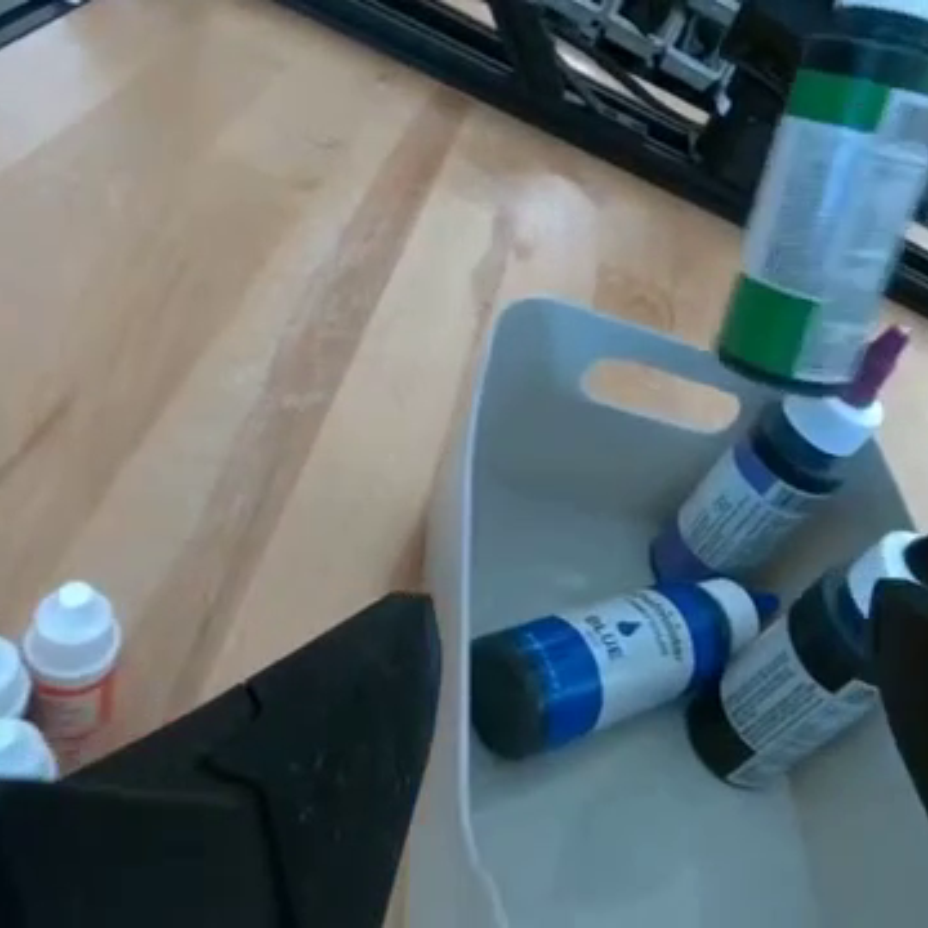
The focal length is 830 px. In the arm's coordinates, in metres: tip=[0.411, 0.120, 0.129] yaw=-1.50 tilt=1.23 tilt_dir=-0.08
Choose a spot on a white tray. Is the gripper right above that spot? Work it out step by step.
White tray: at (589, 836)
Spot straight below the gripper: below the picture
Error right in the picture ≈ 0.048 m
Error up in the picture ≈ 0.033 m
Picture right, in the arm's axes = (cos(yaw), sin(yaw)) = (cos(-1.50), sin(-1.50)) = (0.071, -0.997)
Picture up, in the arm's axes = (-sin(yaw), cos(yaw)) = (0.997, 0.071)
Move = error right × picture right + error up × picture up = 0.048 × (0.071, -0.997) + 0.033 × (0.997, 0.071) = (0.036, -0.046) m
Goal = tip + move = (0.411, 0.120) + (0.036, -0.046) = (0.447, 0.074) m
Distance to move = √(0.036² + (-0.046)²) = 0.058 m
Lined up (within 0.02 m)? 0.058 ≥ 0.02, so no
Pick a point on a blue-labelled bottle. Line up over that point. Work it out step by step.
Blue-labelled bottle: at (601, 661)
Spot straight below the gripper: below the picture
Error right in the picture ≈ 0.037 m
Error up in the picture ≈ 0.065 m
Picture right, in the arm's axes = (cos(yaw), sin(yaw)) = (cos(-1.50), sin(-1.50)) = (0.071, -0.997)
Picture up, in the arm's axes = (-sin(yaw), cos(yaw)) = (0.997, 0.071)
Move = error right × picture right + error up × picture up = 0.037 × (0.071, -0.997) + 0.065 × (0.997, 0.071) = (0.067, -0.032) m
Goal = tip + move = (0.411, 0.120) + (0.067, -0.032) = (0.478, 0.088) m
Distance to move = √(0.067² + (-0.032)²) = 0.074 m
Lined up before the move (within 0.02 m)? 0.074 ≥ 0.02, so no
